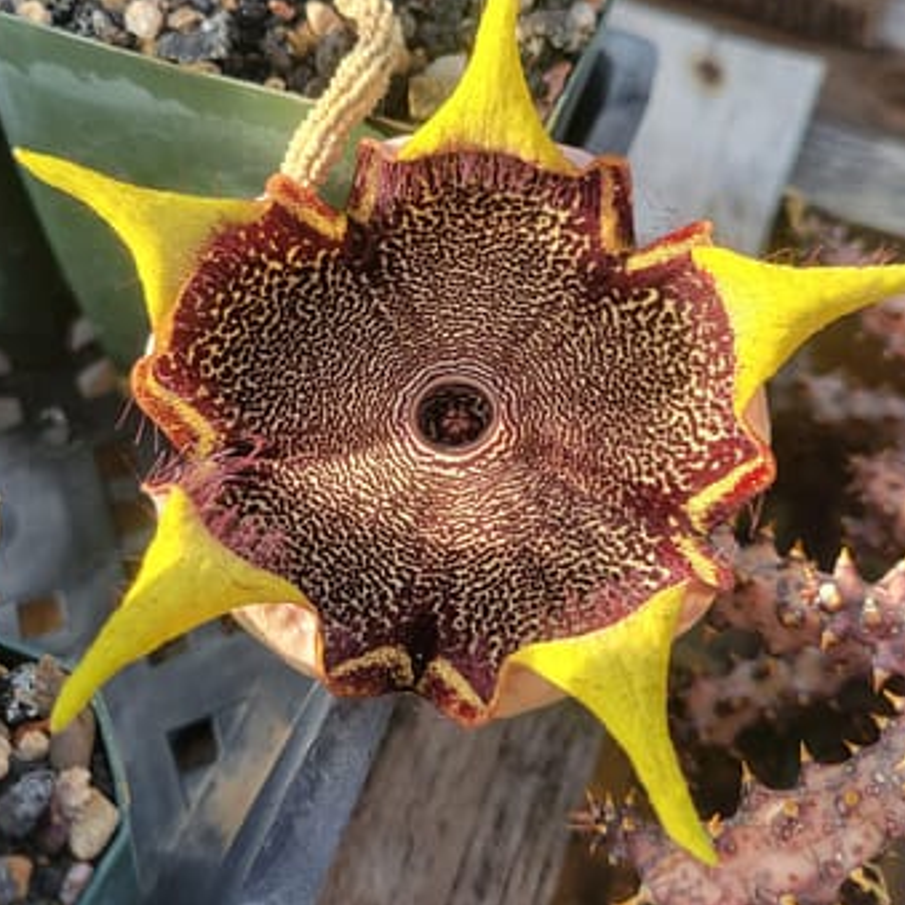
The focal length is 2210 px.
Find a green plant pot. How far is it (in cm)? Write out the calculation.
Pixel: (140, 137)
Endpoints: (6, 132), (561, 132)
Size in the image = 561 - 6 = 555 px
Real size ~ 8.2 cm
Distance = focal length * real size / size in the image = 2210 * 8.2 / 555 = 32.7 cm
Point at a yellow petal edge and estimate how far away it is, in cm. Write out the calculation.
Pixel: (631, 703)
Endpoints: (601, 628), (708, 863)
Size in the image = sqrt((708 - 601)**2 + (863 - 628)**2) = 258 px
Real size ~ 2.9 cm
Distance = focal length * real size / size in the image = 2210 * 2.9 / 258 = 24.8 cm
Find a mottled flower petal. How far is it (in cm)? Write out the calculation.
Pixel: (457, 417)
Endpoints: (137, 369), (770, 457)
Size in the image = sqrt((770 - 137)**2 + (457 - 369)**2) = 639 px
Real size ~ 8.1 cm
Distance = focal length * real size / size in the image = 2210 * 8.1 / 639 = 28.0 cm
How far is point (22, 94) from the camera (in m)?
0.327
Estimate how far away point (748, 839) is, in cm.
27.9
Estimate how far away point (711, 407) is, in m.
0.275
